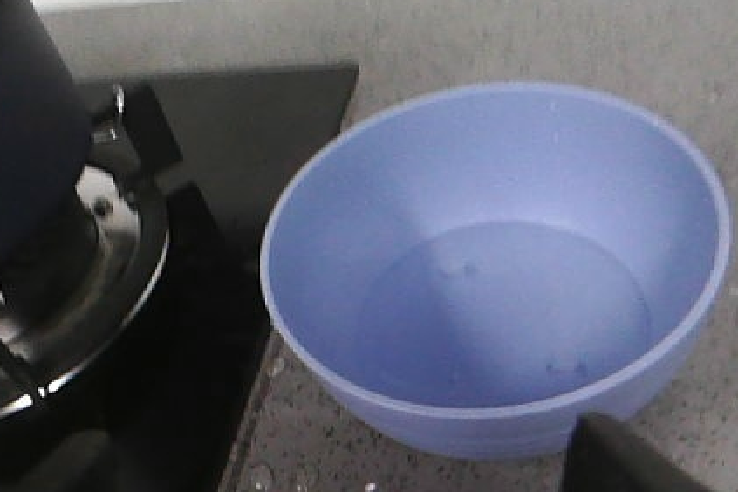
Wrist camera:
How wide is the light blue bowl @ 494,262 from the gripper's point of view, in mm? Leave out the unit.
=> 139
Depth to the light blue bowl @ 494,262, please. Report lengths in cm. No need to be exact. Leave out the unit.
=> 34
